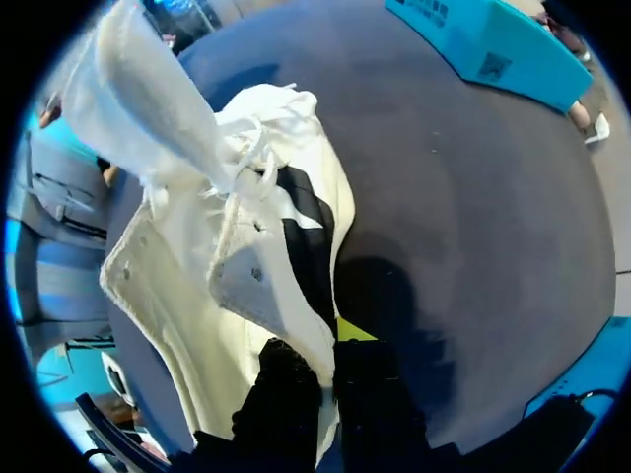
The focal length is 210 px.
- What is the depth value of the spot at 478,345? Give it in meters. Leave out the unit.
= 0.127
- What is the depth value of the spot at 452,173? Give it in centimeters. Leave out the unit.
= 15.3
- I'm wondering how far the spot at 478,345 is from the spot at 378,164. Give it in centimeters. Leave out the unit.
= 18.0
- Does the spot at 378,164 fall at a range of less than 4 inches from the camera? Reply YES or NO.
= NO
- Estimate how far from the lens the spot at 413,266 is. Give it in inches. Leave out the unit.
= 5.8
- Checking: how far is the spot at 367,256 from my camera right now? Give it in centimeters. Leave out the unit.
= 15.4
